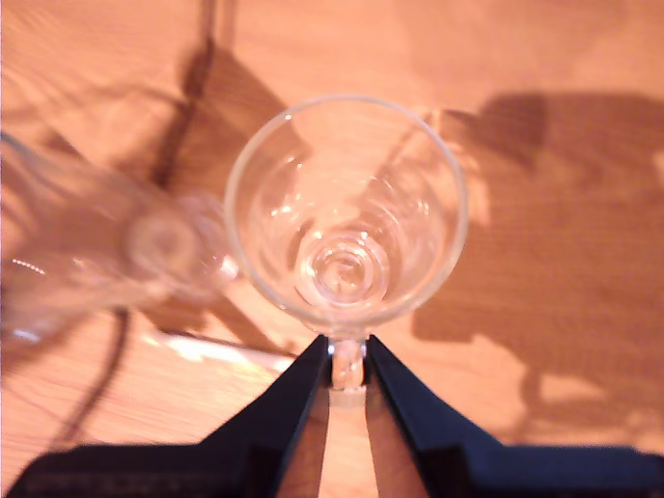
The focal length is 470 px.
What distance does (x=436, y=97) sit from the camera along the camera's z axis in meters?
0.26

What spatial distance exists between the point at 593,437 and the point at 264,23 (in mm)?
284

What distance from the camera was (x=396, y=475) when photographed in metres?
0.09

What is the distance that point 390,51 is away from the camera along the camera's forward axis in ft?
0.86

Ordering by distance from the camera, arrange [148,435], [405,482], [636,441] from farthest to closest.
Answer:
[148,435] → [636,441] → [405,482]

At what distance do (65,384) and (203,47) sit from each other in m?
0.21

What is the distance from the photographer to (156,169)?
270 millimetres

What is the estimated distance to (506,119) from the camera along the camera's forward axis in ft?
0.83

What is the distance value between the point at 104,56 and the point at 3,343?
0.18m

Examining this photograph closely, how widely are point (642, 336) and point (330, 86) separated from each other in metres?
0.21

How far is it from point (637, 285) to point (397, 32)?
0.604ft

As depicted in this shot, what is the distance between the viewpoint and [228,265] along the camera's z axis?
26.3 cm

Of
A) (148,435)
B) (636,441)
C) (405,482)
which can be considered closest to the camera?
(405,482)

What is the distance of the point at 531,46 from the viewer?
0.833 feet

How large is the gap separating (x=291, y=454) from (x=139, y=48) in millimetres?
269

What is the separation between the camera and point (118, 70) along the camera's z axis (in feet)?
0.90

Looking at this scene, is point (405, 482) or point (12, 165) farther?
point (12, 165)

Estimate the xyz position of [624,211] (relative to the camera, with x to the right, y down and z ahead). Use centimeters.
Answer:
(14.7, -2.0, 24.5)

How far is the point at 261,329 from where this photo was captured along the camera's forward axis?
0.26 meters

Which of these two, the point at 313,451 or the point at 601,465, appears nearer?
the point at 601,465

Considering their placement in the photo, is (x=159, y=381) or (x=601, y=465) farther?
(x=159, y=381)

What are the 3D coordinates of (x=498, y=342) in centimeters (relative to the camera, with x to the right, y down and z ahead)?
(8.4, 4.9, 24.8)

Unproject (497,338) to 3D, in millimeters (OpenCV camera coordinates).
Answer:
(83, 47, 248)
